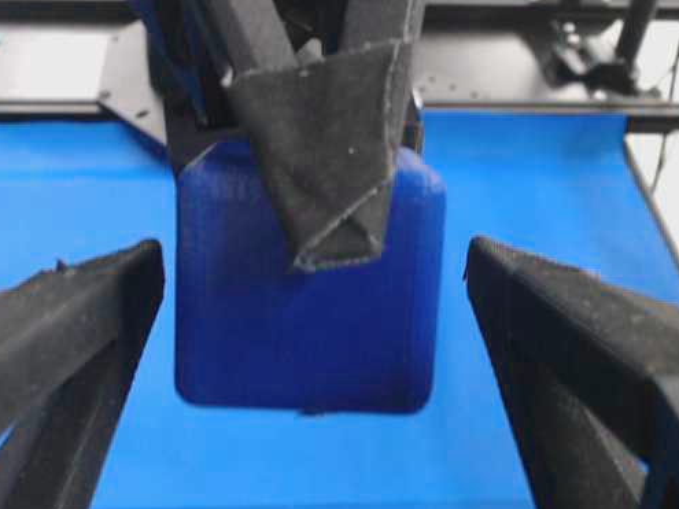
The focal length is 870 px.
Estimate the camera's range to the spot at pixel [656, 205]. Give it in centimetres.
64.3 cm.
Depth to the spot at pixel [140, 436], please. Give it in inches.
19.5 in.
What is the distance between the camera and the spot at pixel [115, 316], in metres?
0.138 m.
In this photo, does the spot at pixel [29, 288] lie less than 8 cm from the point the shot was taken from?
No.
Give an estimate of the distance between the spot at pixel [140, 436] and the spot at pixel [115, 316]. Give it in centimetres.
37.9 cm.
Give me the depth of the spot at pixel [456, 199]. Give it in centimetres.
63.3 cm.
